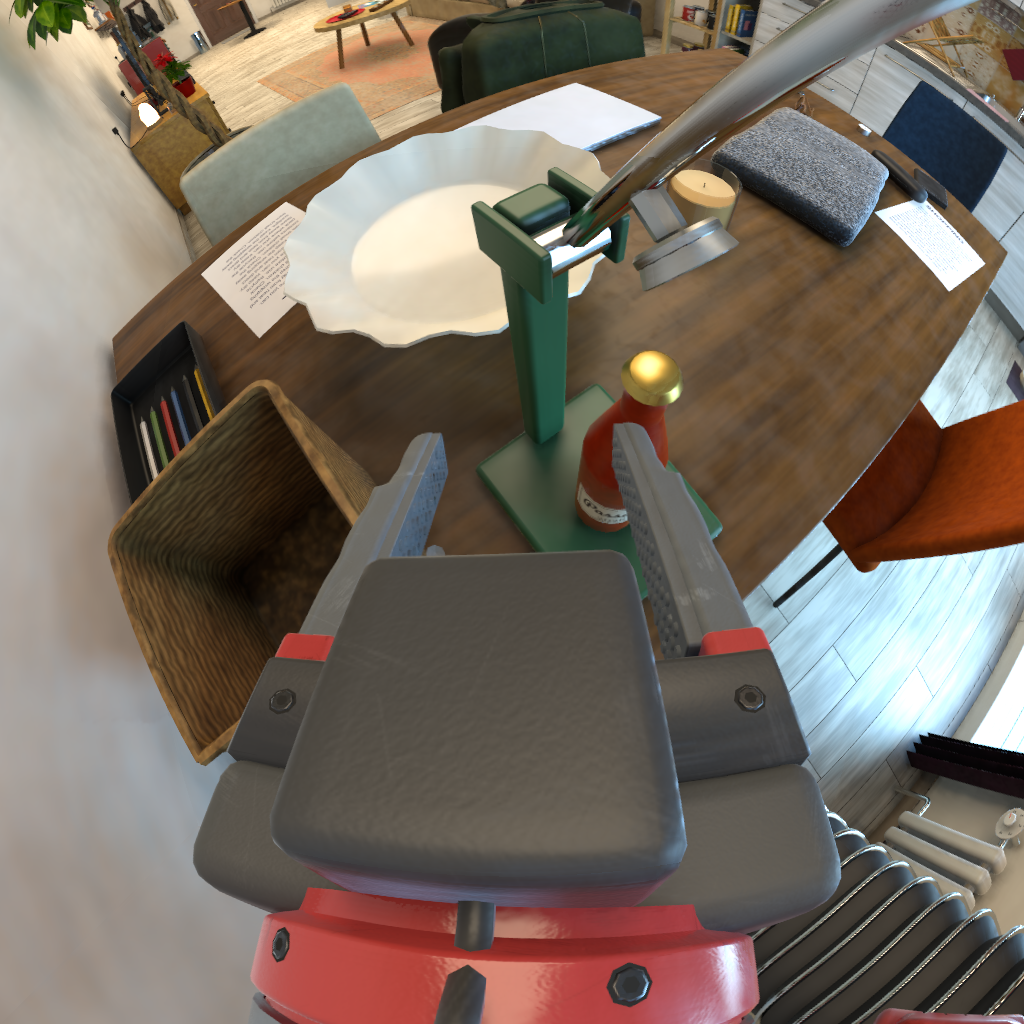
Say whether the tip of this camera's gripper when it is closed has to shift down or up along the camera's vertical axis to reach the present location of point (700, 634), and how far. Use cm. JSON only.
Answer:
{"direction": "down", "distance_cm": 4.6}

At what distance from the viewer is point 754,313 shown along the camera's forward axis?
1.619ft

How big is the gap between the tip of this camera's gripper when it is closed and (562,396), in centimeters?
23.1

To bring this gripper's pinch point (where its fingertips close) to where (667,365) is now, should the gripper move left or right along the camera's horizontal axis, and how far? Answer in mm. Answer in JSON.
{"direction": "right", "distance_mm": 70}

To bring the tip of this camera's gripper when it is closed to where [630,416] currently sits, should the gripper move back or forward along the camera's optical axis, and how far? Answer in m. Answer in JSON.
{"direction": "forward", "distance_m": 0.071}

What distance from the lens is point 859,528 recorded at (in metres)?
0.695

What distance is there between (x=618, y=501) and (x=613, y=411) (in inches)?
3.28

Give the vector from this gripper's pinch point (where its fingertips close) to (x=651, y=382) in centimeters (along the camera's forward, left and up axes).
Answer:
(4.1, -6.0, 3.8)

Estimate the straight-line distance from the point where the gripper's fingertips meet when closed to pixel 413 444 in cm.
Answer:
4.1

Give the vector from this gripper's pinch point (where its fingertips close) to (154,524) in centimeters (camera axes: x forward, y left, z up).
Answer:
(14.0, 30.4, -3.4)

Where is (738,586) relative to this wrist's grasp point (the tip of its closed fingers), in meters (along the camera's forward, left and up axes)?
(0.248, -0.217, -0.096)

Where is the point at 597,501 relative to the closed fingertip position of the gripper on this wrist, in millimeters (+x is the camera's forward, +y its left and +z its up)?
(175, -58, -15)

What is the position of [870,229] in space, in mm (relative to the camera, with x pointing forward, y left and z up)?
(529, -624, 492)

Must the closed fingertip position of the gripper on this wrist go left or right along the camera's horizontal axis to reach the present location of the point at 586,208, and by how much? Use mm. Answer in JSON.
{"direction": "right", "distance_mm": 23}

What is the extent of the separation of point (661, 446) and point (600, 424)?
4.0 cm

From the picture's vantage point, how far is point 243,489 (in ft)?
1.199

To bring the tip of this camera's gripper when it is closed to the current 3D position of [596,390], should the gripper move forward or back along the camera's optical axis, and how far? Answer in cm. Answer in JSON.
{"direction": "forward", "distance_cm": 29.4}

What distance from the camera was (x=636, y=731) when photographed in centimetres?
3.2

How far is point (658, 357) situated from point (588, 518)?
0.205 m

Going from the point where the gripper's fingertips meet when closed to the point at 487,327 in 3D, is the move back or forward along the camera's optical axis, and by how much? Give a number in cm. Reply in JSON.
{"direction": "forward", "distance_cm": 21.6}
